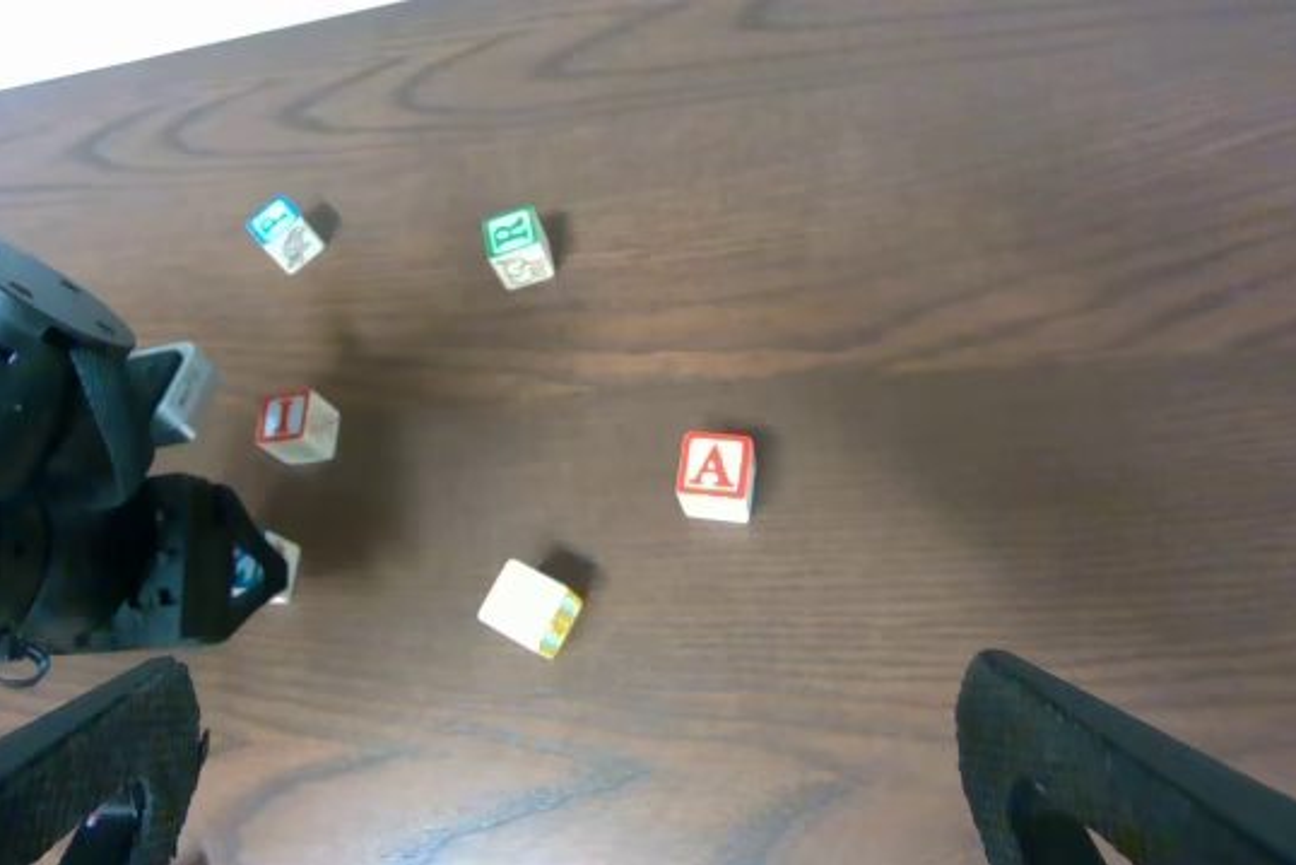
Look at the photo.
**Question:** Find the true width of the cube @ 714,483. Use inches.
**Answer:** 1.3 in

